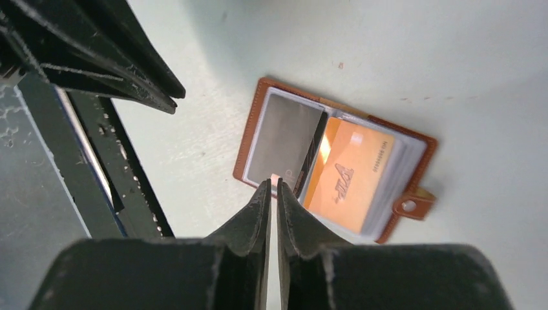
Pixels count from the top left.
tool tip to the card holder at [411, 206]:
13 centimetres
